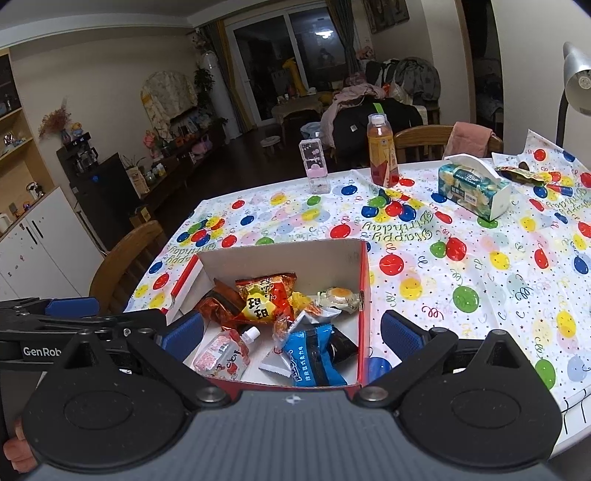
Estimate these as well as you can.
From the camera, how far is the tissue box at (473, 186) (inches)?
I'd estimate 18.6 in.
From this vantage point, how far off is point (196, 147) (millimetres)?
Its depth is about 3695 mm.
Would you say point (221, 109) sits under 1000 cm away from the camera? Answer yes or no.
Yes
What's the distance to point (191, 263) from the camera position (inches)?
Looks like 17.2 in.
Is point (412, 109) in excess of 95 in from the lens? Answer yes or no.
No
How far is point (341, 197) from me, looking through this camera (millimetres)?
The camera is 685 mm from point (341, 197).
